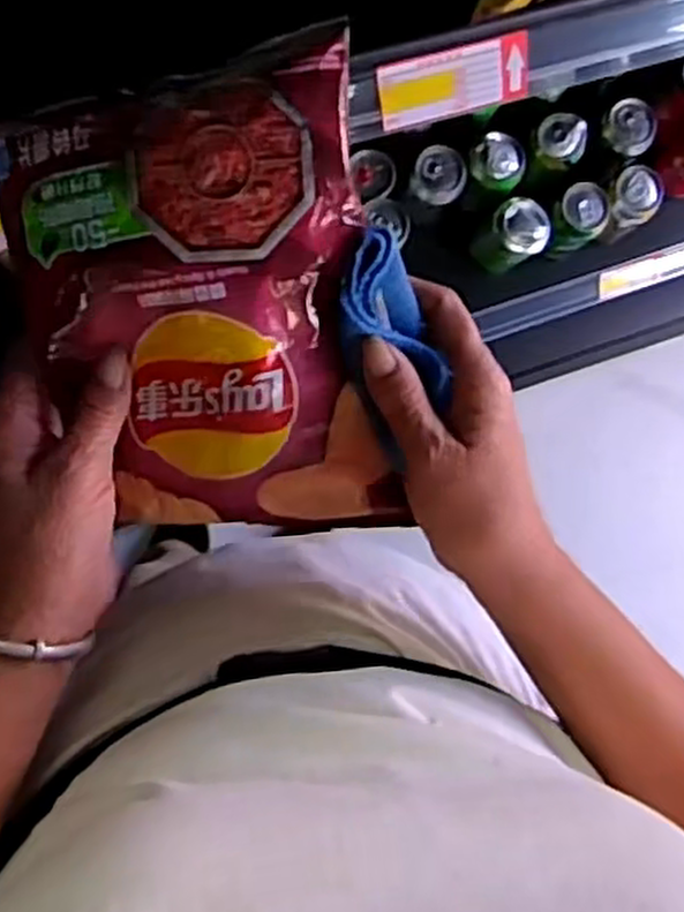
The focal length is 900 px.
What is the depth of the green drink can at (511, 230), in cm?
105.0
